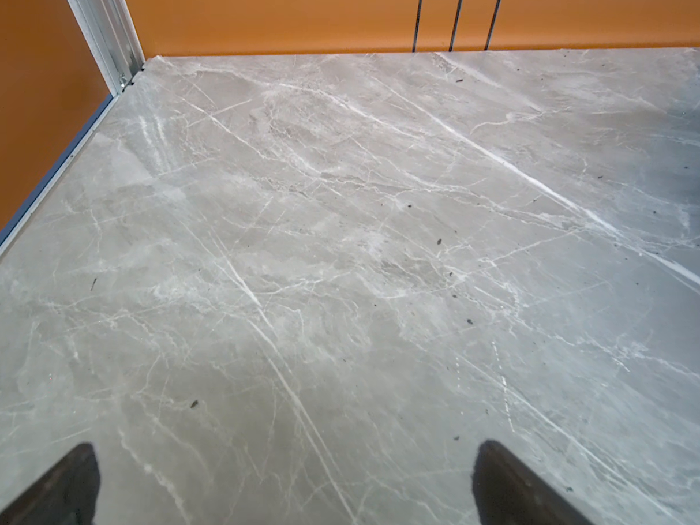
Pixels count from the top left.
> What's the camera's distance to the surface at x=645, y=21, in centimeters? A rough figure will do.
41 cm
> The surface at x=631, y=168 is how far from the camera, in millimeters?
293 mm
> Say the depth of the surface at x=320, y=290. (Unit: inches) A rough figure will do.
9 in
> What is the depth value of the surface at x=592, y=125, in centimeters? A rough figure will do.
32 cm
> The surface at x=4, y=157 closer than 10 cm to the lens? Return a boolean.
false
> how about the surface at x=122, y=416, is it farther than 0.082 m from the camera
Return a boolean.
true
